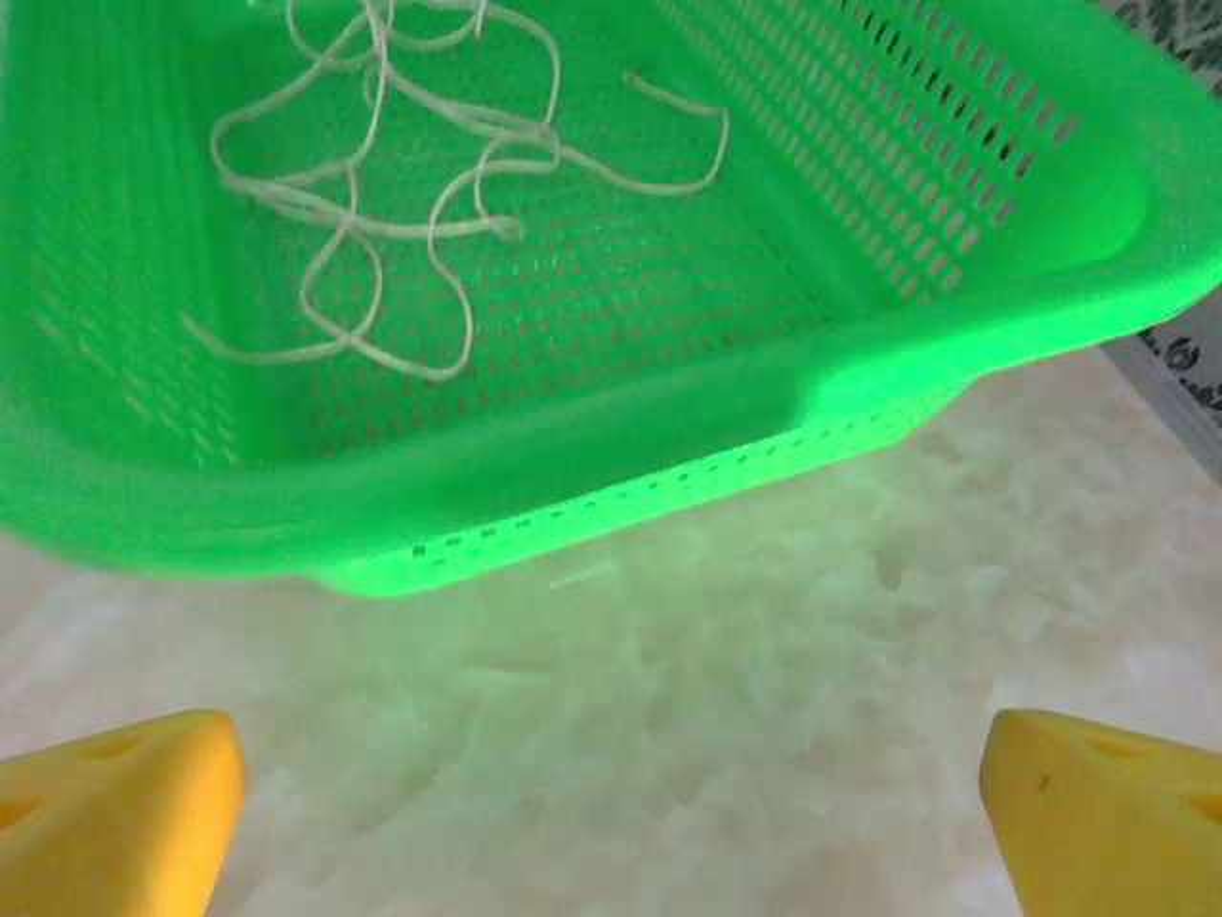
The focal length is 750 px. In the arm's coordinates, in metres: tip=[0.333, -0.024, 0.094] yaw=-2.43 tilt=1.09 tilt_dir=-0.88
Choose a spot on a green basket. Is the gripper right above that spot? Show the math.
Green basket: pixel (969, 190)
Where the gripper would land: (598, 865)
Gap right in the picture ≈ 0.105 m
Gap up in the picture ≈ 0.164 m
Picture right, in the arm's axes = (cos(yaw), sin(yaw)) = (cos(-2.43), sin(-2.43)) = (-0.757, -0.653)
Picture up, in the arm's axes = (-sin(yaw), cos(yaw)) = (0.653, -0.757)
Move = gap right × picture right + gap up × picture up = 0.105 × (-0.757, -0.653) + 0.164 × (0.653, -0.757) = (0.028, -0.193) m
Target = tip + move = (0.333, -0.024) + (0.028, -0.193) = (0.361, -0.217) m
Length of the move = √(0.028² + (-0.193)²) = 0.195 m
Lined up (within 0.02 m)? 0.195 ≥ 0.02, so no
